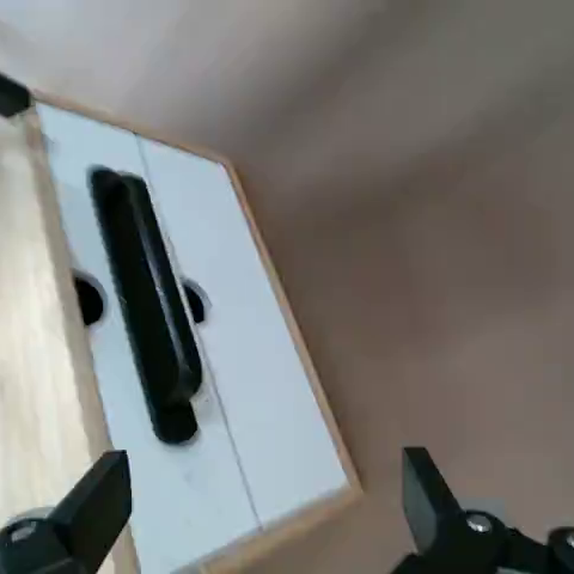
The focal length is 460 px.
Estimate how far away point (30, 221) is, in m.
0.30
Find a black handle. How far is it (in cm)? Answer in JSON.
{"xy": [165, 349], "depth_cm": 27.5}
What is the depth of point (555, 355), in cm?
28.7
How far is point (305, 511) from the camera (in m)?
0.32
